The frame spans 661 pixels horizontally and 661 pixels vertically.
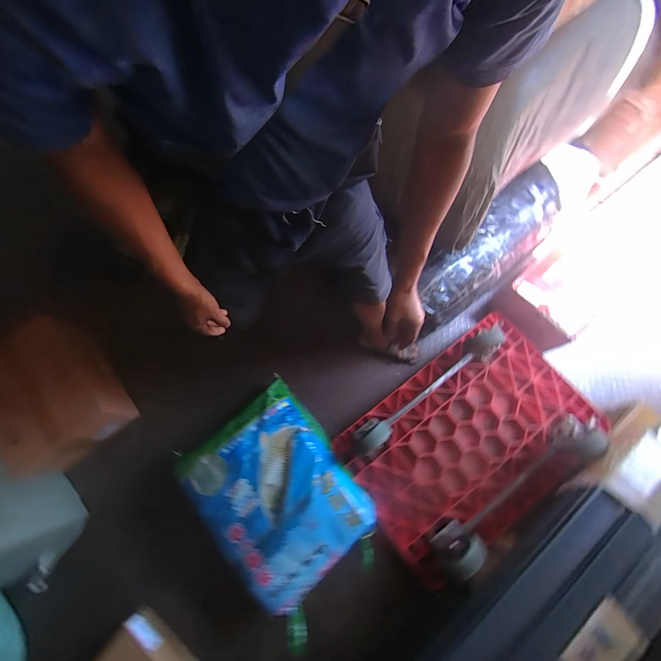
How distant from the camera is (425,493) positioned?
1153mm

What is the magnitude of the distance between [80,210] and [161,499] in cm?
124.7

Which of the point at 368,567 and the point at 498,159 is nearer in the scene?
the point at 498,159

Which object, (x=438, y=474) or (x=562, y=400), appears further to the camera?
(x=562, y=400)

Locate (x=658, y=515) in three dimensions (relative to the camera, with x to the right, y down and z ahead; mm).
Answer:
(1074, 607, 981)

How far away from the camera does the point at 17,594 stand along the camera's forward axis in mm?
1064

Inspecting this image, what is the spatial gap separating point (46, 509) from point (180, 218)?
3.974ft

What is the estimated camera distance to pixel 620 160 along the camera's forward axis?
1.462 meters

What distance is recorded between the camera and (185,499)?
1300mm

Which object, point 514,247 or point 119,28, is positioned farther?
point 514,247

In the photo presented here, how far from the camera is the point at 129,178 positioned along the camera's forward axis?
16.38 inches

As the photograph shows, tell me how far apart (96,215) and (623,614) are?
230.6cm

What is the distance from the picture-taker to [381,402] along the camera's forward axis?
49.15 inches

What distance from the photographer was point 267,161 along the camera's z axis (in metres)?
0.391

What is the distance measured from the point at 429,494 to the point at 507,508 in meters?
0.260

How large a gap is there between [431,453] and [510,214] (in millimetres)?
989

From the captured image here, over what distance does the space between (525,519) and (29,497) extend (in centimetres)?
167.4

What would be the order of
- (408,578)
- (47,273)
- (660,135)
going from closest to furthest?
(408,578) → (47,273) → (660,135)

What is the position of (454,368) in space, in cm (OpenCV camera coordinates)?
(50.8, 15.7, 122.8)

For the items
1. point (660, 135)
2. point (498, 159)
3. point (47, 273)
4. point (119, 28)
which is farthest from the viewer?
point (660, 135)

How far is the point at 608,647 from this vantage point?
883 millimetres

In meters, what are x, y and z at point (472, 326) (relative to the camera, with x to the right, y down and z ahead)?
(0.643, -0.019, 1.352)

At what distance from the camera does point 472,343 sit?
49.59 inches
